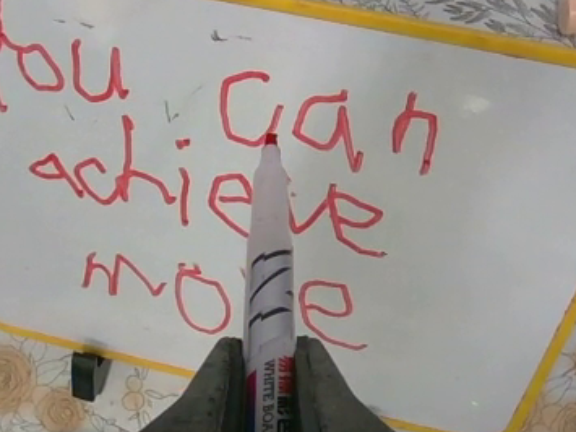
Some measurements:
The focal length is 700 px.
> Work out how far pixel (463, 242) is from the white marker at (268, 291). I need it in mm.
176 millimeters
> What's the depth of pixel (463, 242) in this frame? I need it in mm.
295 millimeters
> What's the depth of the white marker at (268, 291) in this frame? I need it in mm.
137 millimeters
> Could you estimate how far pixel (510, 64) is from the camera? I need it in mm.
252 millimeters
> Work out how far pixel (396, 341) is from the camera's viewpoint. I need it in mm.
334 millimeters
